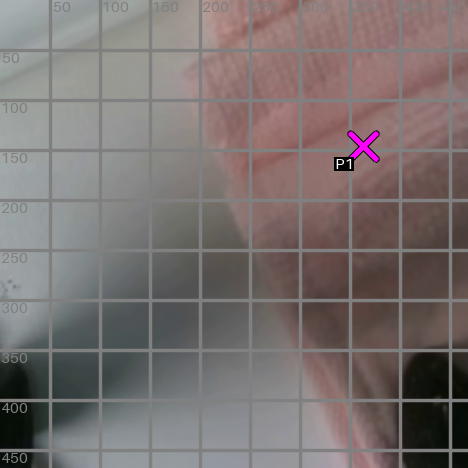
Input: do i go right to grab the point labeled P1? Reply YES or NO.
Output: YES
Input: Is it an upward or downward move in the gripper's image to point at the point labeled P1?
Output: Shift up.
